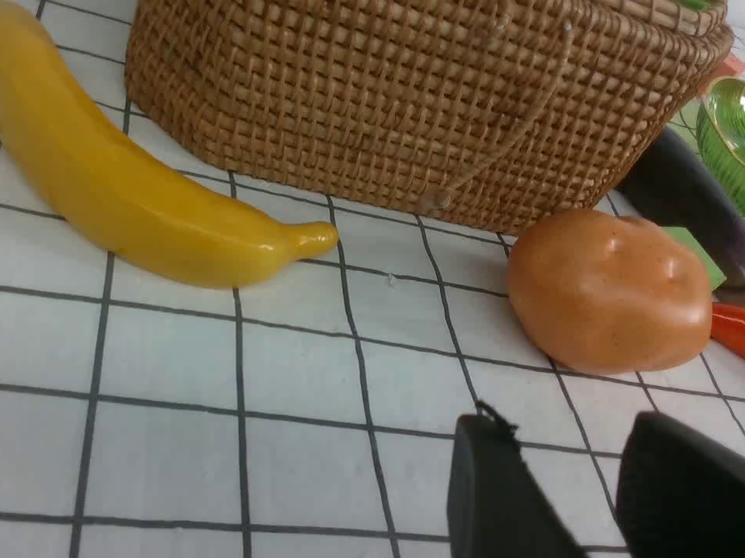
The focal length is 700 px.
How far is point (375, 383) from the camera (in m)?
0.259
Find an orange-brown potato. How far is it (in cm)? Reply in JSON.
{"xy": [611, 301], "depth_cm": 26.6}
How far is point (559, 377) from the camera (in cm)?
29.9
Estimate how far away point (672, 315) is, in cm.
27.0
